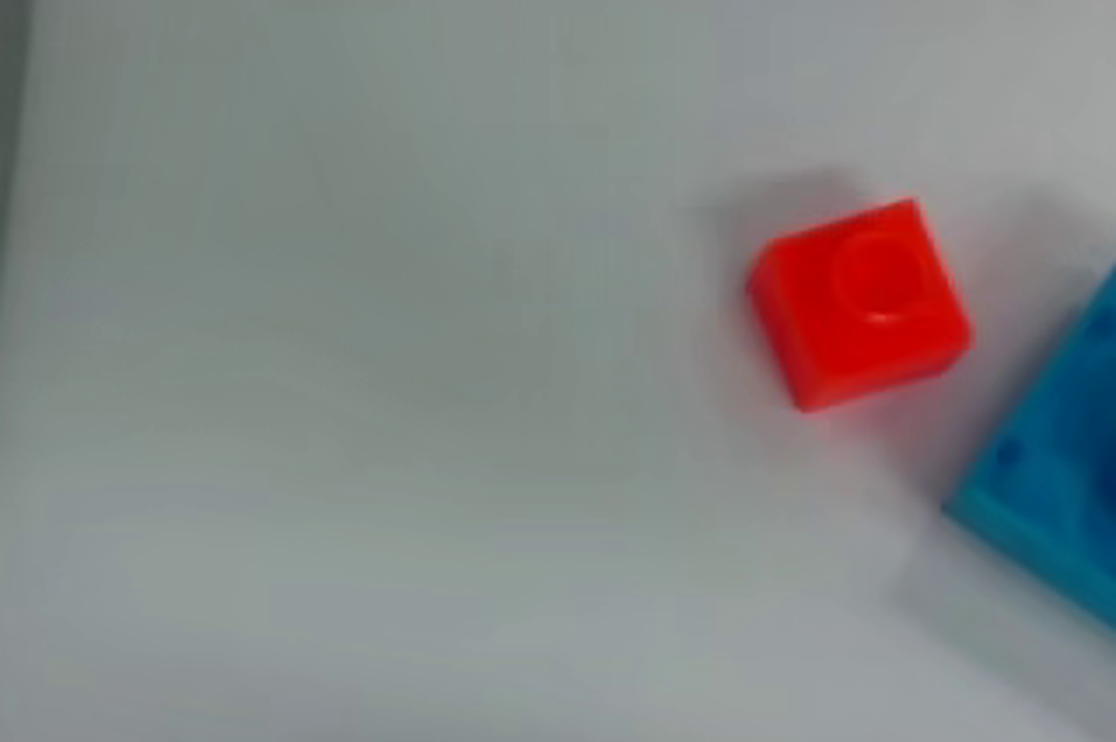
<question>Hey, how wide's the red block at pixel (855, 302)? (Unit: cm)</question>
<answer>1.7cm</answer>
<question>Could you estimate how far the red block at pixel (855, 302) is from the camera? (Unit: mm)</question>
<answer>203mm</answer>
